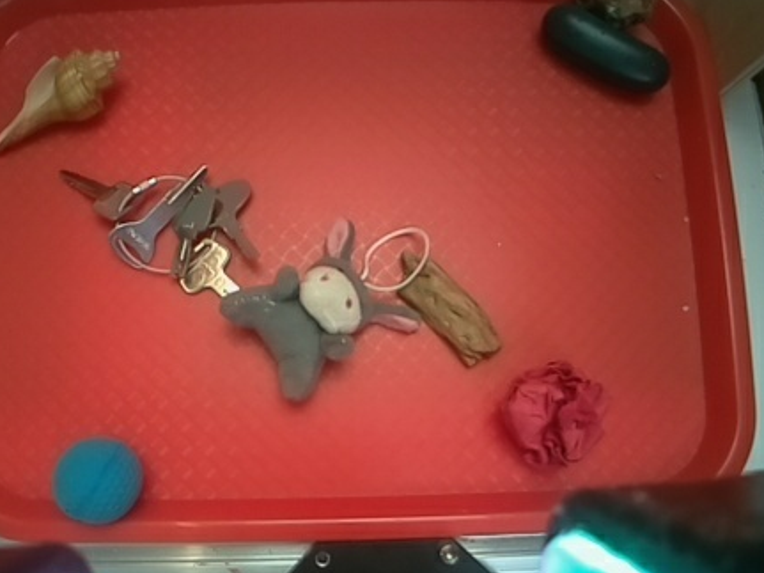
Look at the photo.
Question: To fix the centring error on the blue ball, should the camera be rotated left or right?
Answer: left

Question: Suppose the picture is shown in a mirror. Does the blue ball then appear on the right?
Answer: yes

